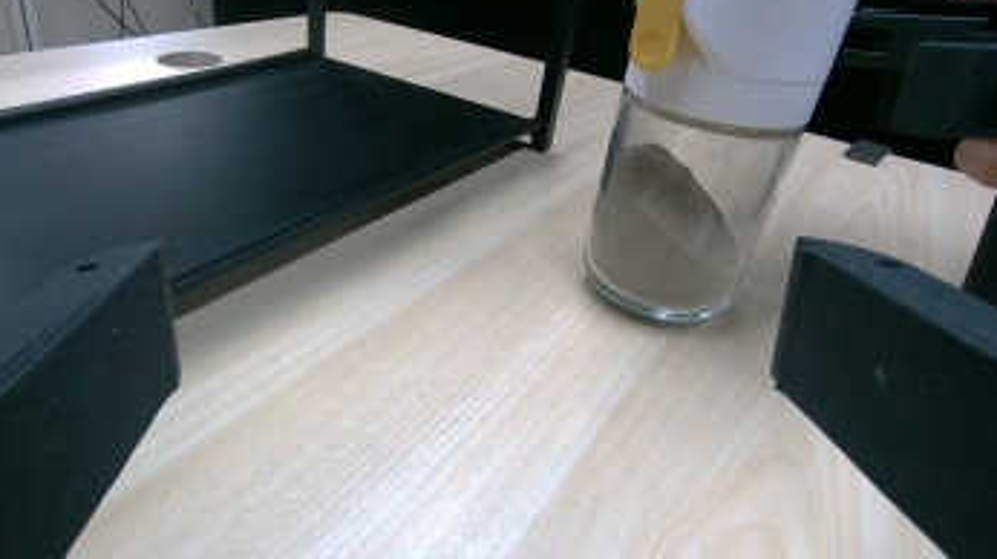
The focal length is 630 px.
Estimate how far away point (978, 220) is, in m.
0.30
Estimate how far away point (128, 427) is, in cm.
7.5
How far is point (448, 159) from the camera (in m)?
0.28
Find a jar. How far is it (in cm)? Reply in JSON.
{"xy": [707, 139], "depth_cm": 16.9}
